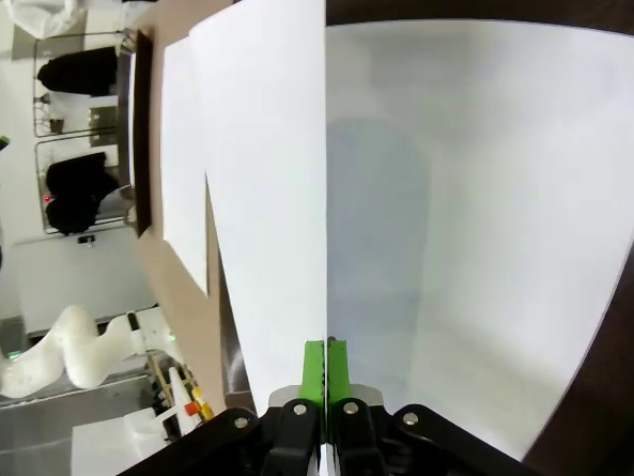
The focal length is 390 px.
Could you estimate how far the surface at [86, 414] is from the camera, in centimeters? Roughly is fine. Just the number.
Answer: 348
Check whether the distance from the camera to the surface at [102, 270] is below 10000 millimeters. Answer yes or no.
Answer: Yes.
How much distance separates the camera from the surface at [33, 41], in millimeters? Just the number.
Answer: 2928
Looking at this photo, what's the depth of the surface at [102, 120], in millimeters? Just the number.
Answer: 3775
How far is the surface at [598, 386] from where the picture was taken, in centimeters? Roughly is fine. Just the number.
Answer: 9
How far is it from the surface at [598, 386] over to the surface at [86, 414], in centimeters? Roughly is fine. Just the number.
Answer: 474
